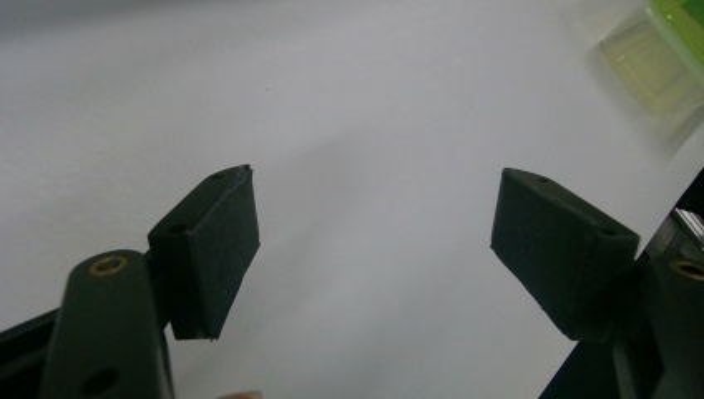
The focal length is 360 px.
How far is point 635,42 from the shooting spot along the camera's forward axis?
33.1cm

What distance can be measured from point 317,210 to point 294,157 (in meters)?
0.028

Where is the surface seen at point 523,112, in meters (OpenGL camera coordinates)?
(0.119, 0.061, -0.249)

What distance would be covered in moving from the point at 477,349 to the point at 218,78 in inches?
7.08

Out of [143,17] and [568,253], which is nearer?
[568,253]

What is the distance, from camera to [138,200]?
5.54 inches

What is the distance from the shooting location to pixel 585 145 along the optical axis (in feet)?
0.859

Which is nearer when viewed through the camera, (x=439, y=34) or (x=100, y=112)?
(x=100, y=112)

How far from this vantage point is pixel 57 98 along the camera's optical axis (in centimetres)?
14.2

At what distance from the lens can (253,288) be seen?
0.477 ft

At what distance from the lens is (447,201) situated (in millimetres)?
198

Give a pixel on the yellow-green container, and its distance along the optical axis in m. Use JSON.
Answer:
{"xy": [656, 59], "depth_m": 0.330}

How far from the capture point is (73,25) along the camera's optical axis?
15.4 cm

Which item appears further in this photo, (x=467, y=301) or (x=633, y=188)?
(x=633, y=188)

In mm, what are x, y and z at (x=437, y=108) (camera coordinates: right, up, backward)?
(52, 55, -219)

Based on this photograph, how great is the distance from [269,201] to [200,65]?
74mm

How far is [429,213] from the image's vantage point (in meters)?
0.190

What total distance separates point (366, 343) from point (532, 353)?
93 millimetres
